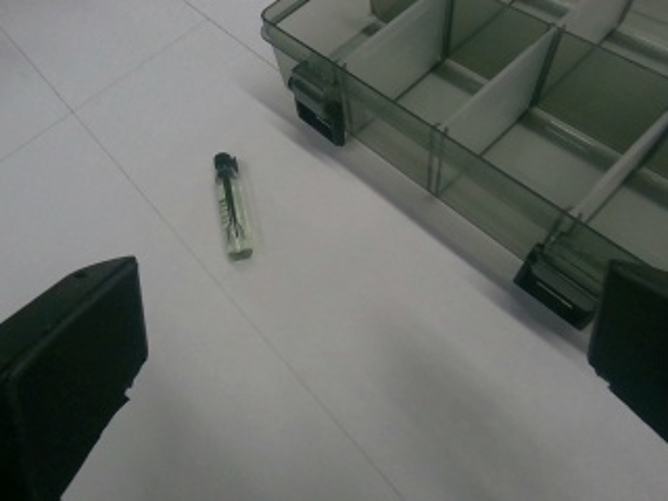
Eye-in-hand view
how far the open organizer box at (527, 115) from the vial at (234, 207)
13.1 centimetres.
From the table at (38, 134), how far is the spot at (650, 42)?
30.1 centimetres.
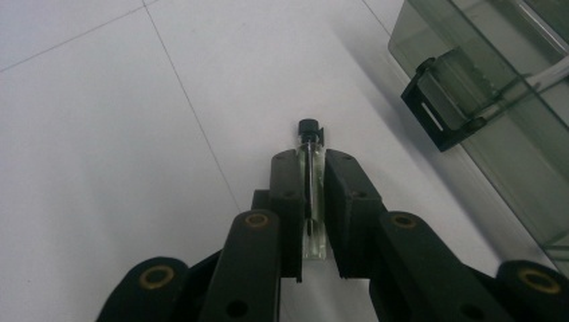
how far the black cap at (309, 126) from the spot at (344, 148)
2.7 centimetres.
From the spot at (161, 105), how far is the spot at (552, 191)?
14.1 centimetres.
